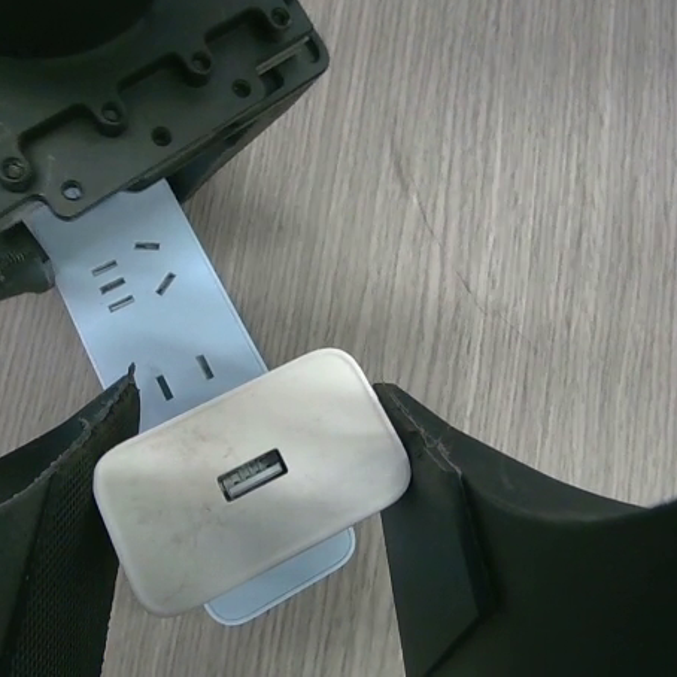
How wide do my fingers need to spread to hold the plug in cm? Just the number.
2.9
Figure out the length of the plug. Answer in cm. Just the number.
5.1
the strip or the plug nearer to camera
plug
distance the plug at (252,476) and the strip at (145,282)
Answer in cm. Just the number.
9.1
